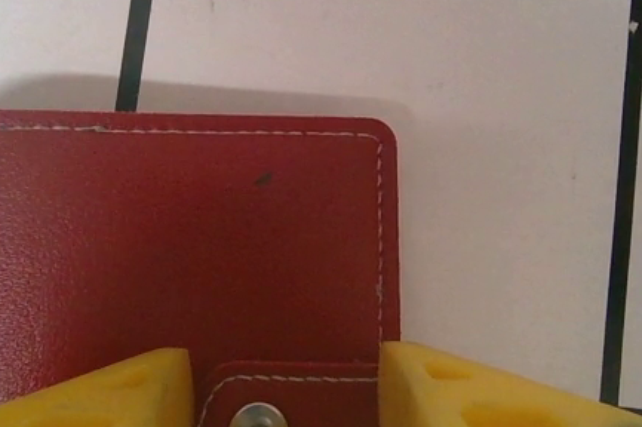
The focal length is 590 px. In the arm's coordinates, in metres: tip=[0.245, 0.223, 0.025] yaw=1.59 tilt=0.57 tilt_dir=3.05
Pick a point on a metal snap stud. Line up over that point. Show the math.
Metal snap stud: pixel (260, 426)
Spot straight below the gripper: (283, 378)
Gap right in the picture ≈ -0.004 m
Gap up in the picture ≈ -0.007 m
Picture right, in the arm's axes = (cos(yaw), sin(yaw)) = (cos(1.59), sin(1.59)) = (-0.019, 1.000)
Picture up, in the arm's axes = (-sin(yaw), cos(yaw)) = (-1.000, -0.019)
Move = gap right × picture right + gap up × picture up = -0.004 × (-0.019, 1.000) + (-0.007) × (-1.000, -0.019) = (0.007, -0.004) m
New position = tip + move = (0.245, 0.223) + (0.007, -0.004) = (0.252, 0.219) m
Length of the move = √(0.007² + (-0.004)²) = 0.008 m
Lined up before the move (within 0.02 m)? 0.008 < 0.02, so yes
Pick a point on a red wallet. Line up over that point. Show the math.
Red wallet: pixel (104, 237)
Spot straight below the gripper: (283, 378)
Gap right in the picture ≈ -0.028 m
Gap up in the picture ≈ 0.023 m
Picture right, in the arm's axes = (cos(yaw), sin(yaw)) = (cos(1.59), sin(1.59)) = (-0.019, 1.000)
Picture up, in the arm's axes = (-sin(yaw), cos(yaw)) = (-1.000, -0.019)
Move = gap right × picture right + gap up × picture up = -0.028 × (-0.019, 1.000) + 0.023 × (-1.000, -0.019) = (-0.022, -0.028) m
New position = tip + move = (0.245, 0.223) + (-0.022, -0.028) = (0.223, 0.195) m
Length of the move = √((-0.022)² + (-0.028)²) = 0.036 m
Lined up before the move (within 0.02 m)? 0.036 ≥ 0.02, so no
